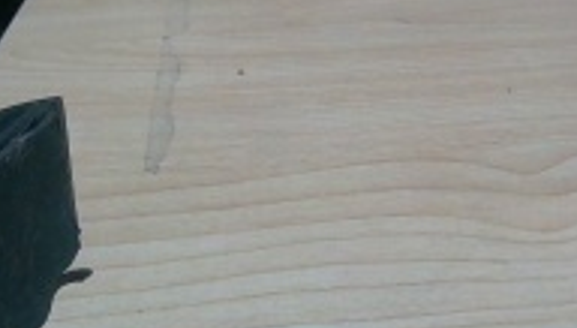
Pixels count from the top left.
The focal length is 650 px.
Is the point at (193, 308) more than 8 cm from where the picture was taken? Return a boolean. true
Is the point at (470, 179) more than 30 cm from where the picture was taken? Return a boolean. false
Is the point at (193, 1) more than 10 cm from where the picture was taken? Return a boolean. true
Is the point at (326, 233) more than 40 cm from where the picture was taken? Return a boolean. false
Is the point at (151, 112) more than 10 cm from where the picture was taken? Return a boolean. true
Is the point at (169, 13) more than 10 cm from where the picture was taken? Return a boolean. true
